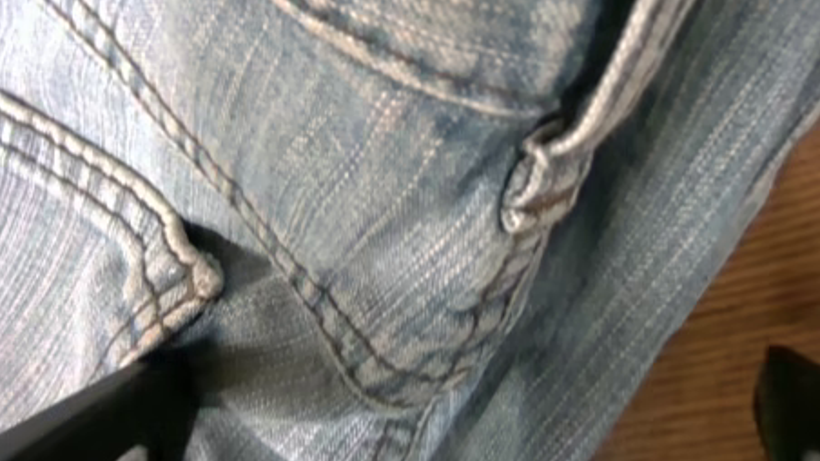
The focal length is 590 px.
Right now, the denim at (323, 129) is 0.046 meters from the gripper tips.
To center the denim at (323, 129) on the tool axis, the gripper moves 0.021 meters left and 0.041 meters up.
